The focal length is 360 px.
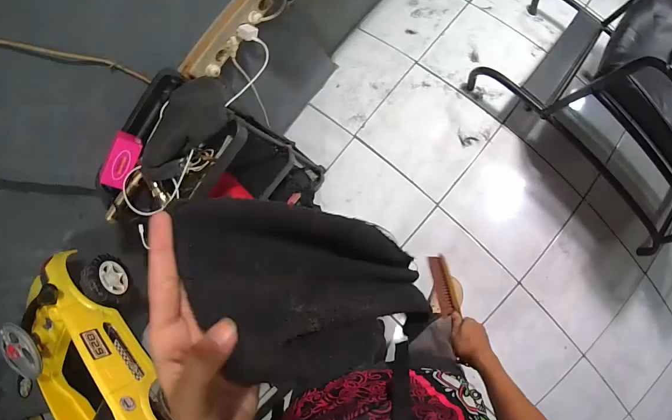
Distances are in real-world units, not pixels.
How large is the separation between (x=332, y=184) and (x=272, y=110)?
1.126 ft

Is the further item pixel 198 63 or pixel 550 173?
pixel 550 173

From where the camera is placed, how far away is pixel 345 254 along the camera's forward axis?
0.36 meters

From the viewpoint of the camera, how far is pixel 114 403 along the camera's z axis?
543 mm

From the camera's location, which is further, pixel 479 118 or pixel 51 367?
pixel 479 118

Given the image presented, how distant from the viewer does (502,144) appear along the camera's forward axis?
3.830ft

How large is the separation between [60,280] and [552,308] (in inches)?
58.56

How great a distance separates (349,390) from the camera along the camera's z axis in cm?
44.5

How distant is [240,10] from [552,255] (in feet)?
3.94

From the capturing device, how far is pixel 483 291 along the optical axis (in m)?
1.12

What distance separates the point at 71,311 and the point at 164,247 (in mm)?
706

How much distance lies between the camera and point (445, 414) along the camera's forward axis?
1.192 ft

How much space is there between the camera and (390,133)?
1.28 metres

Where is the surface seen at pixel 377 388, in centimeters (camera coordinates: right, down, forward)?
(5.9, 23.5, 43.3)

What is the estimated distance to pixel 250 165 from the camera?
104.4 cm

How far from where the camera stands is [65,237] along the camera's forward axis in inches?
31.67

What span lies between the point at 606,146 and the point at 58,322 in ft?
5.91

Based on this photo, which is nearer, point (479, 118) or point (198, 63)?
point (198, 63)

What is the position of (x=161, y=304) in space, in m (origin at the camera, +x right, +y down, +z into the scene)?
(-0.103, 0.054, 0.189)

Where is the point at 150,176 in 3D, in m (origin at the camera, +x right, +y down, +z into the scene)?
(-0.430, -0.091, 0.760)

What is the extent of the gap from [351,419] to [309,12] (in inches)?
45.02
